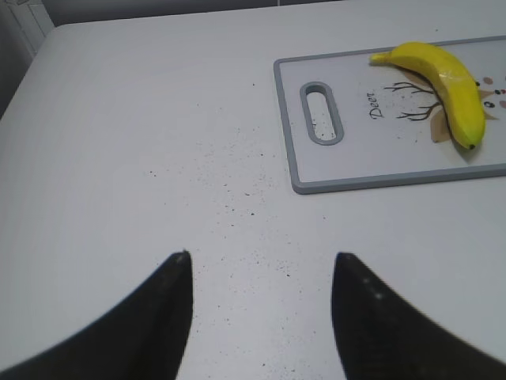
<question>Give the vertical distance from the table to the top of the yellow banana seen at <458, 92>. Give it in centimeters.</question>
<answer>4 cm</answer>
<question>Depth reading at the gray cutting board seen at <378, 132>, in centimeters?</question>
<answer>44 cm</answer>
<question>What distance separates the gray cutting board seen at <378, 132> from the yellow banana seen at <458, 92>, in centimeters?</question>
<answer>9 cm</answer>
